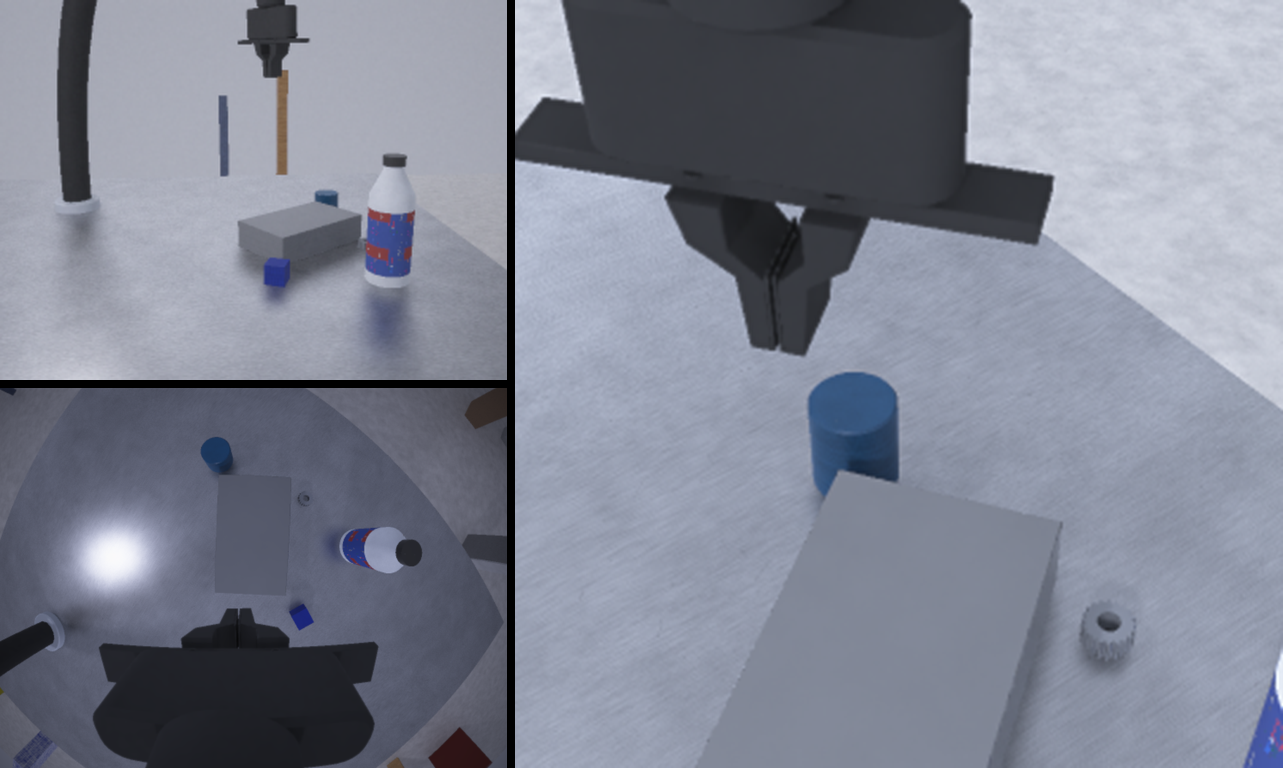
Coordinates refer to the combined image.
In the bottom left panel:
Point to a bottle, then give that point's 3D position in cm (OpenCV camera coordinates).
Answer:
(380,548), at (15.3, -3.6, 27.9)

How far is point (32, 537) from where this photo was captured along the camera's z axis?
0.409 m

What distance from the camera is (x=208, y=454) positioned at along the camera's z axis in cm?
33.9

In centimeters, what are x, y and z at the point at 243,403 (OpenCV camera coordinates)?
(-1.5, -30.6, 37.3)

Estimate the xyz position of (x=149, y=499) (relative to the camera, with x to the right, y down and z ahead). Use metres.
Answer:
(-0.180, -0.136, 0.401)

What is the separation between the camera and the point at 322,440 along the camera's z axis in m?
0.384

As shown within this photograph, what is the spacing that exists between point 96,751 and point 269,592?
66.8 cm

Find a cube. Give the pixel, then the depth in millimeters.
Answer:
(300, 617), 402 millimeters

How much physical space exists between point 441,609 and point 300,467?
40.5 cm

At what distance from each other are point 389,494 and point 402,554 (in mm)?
216

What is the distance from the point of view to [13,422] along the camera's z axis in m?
1.150

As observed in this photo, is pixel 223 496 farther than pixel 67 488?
No

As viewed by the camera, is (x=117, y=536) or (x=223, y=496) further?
(x=117, y=536)

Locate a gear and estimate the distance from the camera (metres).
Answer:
(303,501), 0.389 metres

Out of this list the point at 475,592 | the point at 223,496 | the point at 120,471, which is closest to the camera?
the point at 223,496

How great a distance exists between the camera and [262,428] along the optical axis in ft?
1.250

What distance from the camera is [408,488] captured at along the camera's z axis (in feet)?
1.292

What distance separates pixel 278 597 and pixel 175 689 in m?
0.361

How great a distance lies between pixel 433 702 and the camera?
1.532 feet

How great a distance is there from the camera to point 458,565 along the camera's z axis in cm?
41.5

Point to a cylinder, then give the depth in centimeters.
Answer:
(216, 454), 33.9 centimeters
